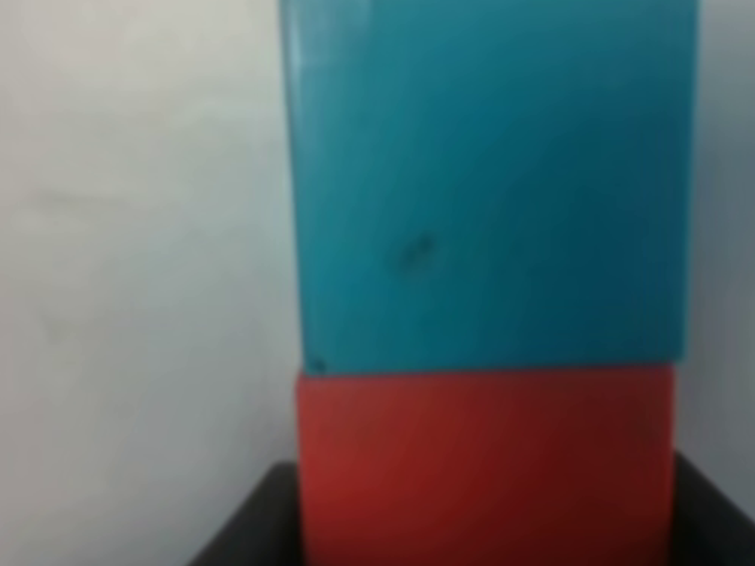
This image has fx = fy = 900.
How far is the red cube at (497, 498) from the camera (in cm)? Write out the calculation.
Actual size ≈ 4.0 cm
Endpoints: (300, 498), (672, 498)
Size in pixels = 672 - 300 = 372 px
Depth = focal length * actual size / size in pixels = 900 * 4.0 / 372 = 9.7 cm
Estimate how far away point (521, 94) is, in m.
0.086
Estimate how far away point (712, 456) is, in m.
0.147
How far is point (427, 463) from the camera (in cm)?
9.5
